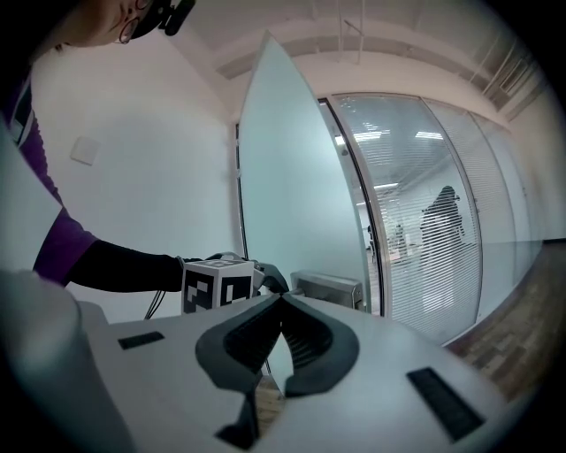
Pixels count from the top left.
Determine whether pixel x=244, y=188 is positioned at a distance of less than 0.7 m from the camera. No.
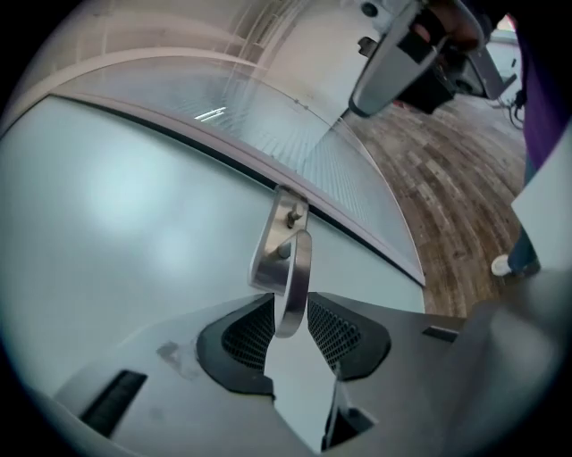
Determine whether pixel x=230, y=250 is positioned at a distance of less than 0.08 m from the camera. No.
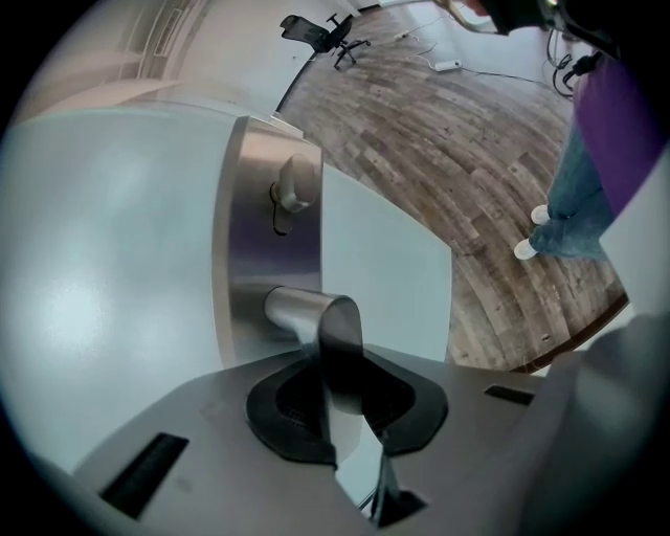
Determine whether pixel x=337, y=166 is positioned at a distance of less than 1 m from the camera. No.
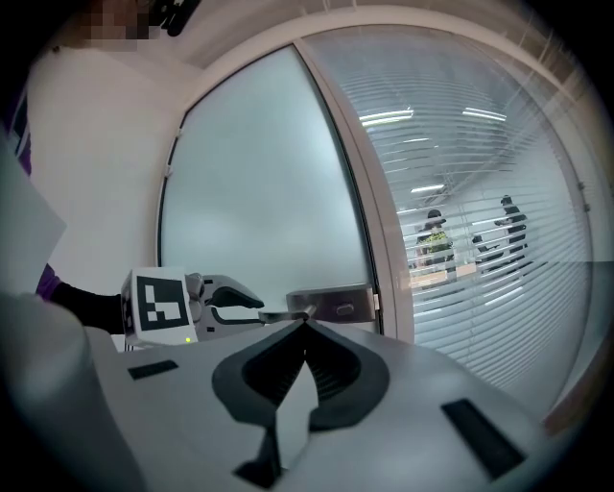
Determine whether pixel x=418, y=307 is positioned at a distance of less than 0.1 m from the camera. No.
